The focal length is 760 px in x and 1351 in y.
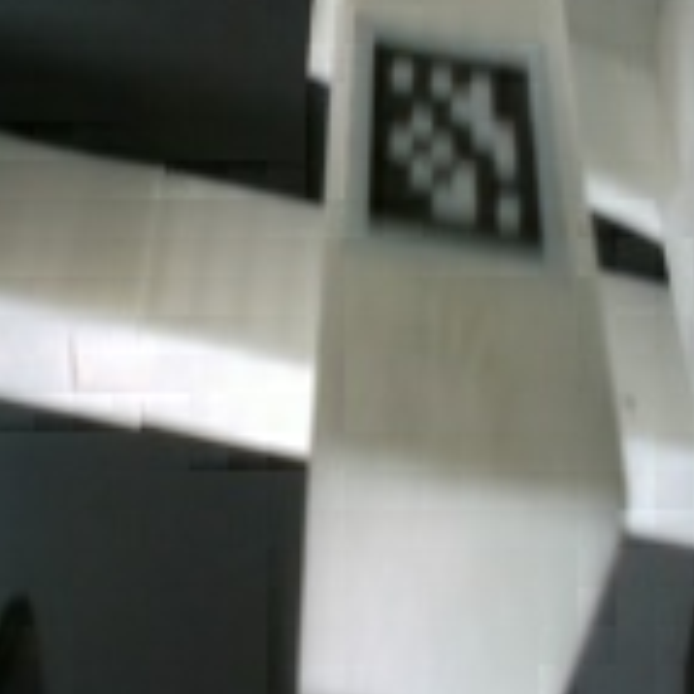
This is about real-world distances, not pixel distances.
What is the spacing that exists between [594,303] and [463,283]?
14 mm

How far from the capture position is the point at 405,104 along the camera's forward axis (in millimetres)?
93

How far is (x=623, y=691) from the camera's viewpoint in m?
0.288

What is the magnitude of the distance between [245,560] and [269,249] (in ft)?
0.331

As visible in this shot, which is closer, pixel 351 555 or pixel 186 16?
pixel 351 555

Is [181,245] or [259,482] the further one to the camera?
[259,482]

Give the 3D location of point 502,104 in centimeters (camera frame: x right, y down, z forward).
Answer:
(1.9, -1.7, 9.5)

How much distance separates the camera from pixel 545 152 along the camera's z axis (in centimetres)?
9.2

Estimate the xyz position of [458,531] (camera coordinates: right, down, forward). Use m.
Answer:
(0.011, 0.010, 0.076)

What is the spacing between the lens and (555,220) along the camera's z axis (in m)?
0.088

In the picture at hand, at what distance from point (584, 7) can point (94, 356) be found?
0.375 ft

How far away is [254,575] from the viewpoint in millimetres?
268

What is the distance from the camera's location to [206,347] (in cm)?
16.9

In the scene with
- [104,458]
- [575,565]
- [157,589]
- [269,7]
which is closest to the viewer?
[575,565]

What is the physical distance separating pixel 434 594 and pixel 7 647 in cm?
4.3

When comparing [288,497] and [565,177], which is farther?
[288,497]

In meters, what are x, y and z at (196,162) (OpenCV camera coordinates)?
(-0.037, -0.026, 0.186)

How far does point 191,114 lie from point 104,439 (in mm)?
85

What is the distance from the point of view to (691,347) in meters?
0.135

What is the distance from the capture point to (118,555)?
0.266 meters

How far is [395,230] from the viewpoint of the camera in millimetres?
85

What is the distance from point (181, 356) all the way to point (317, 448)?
0.102 meters

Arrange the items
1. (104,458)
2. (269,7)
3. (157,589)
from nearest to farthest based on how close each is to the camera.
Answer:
(269,7) → (104,458) → (157,589)
